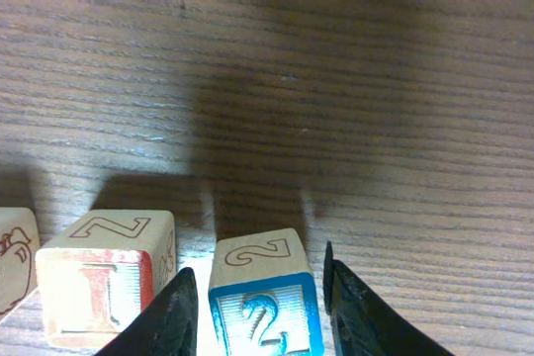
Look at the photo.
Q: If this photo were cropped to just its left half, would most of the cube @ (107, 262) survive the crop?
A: yes
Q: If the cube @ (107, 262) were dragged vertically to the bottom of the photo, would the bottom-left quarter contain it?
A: yes
